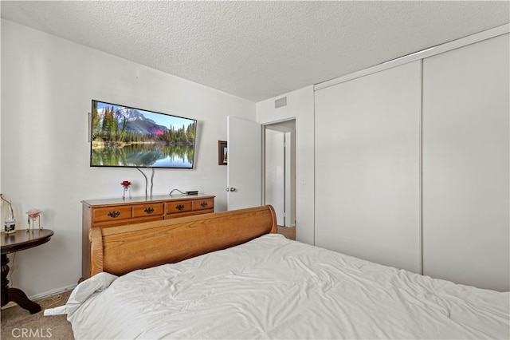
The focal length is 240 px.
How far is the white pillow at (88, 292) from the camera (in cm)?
122.5
